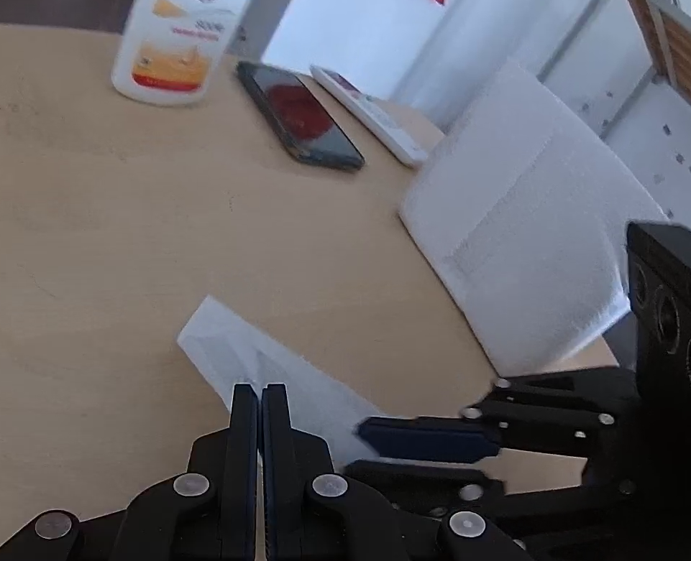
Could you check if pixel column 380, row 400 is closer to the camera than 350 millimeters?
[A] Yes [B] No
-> [A] Yes
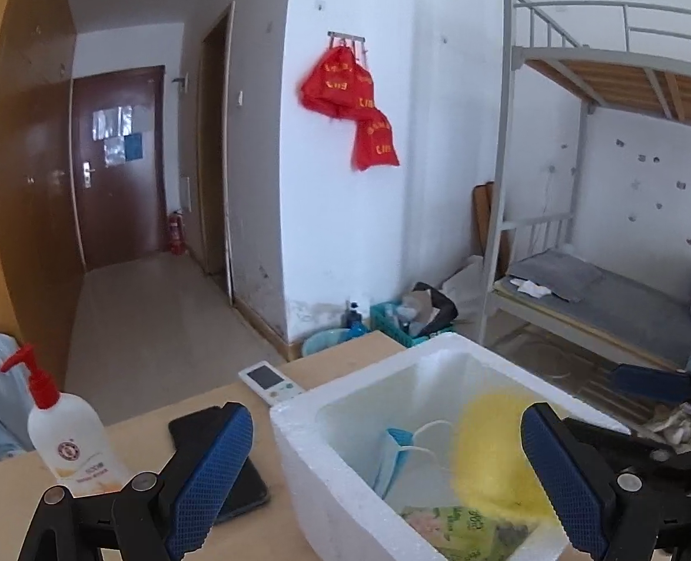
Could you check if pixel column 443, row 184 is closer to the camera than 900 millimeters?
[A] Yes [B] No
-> [B] No
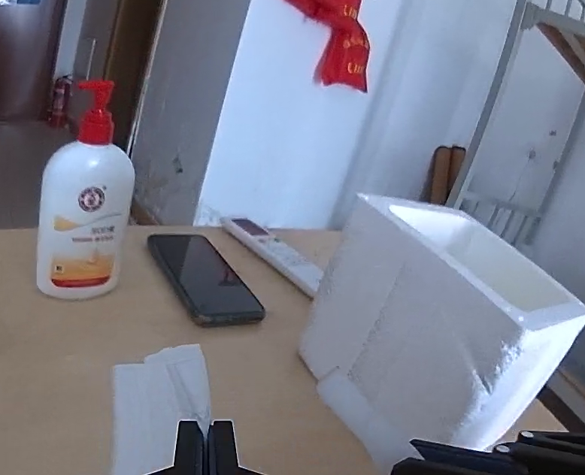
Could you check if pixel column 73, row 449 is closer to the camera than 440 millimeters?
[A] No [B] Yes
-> [B] Yes
